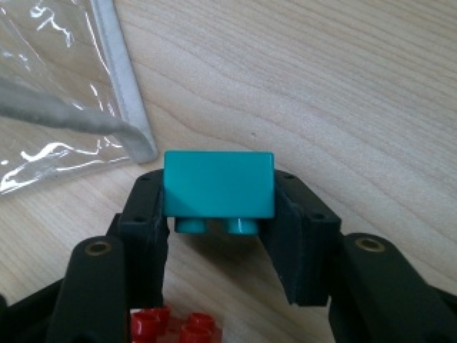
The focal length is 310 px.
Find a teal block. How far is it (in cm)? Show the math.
Location: (219, 183)
Edge pixels: (163, 185), (273, 185)
Apparent size = 273 − 163 = 110 px
Physical size ≈ 3.0 cm
Distance = focal length × physical size / apparent size = 310 × 3.0 / 110 = 8.5 cm
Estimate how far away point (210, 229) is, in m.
0.12
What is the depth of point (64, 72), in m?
0.14
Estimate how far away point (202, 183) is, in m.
0.09
